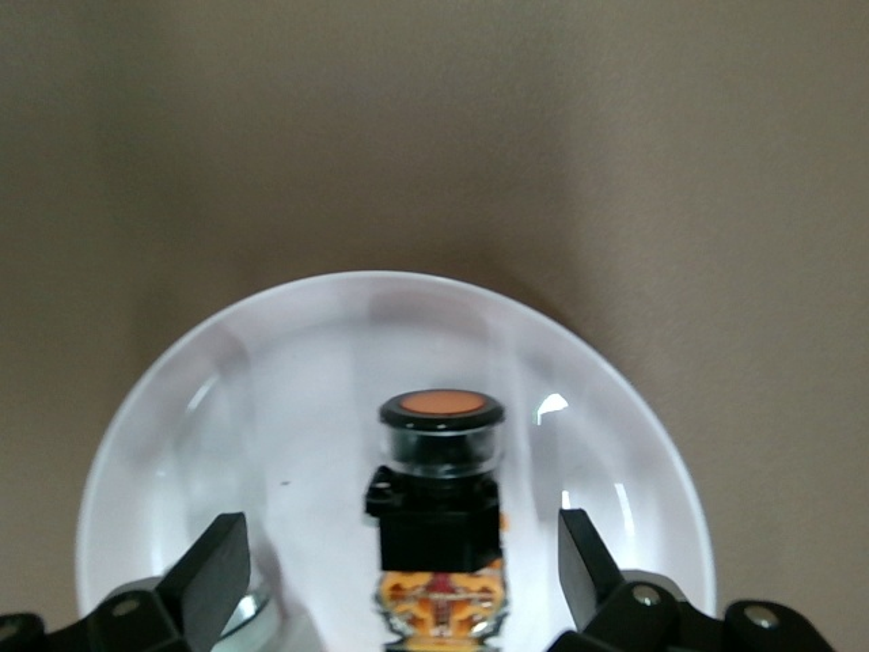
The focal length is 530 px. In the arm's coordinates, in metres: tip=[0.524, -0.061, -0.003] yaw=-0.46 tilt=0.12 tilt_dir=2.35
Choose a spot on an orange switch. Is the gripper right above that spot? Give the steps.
Orange switch: at (439, 510)
Going straight down, the gripper lands at: (403, 519)
Offset right in the picture ≈ 0.013 m
Offset up in the picture ≈ 0.016 m
Picture right, in the arm's axes = (cos(yaw), sin(yaw)) = (cos(-0.46), sin(-0.46)) = (0.896, -0.444)
Picture up, in the arm's axes = (-sin(yaw), cos(yaw)) = (0.444, 0.896)
Move = offset right × picture right + offset up × picture up = 0.013 × (0.896, -0.444) + 0.016 × (0.444, 0.896) = (0.019, 0.009) m
New position = tip + move = (0.524, -0.061) + (0.019, 0.009) = (0.543, -0.052) m
Length of the move = √(0.019² + 0.009²) = 0.021 m
Lined up (within 0.02 m)? 0.021 ≥ 0.02, so no
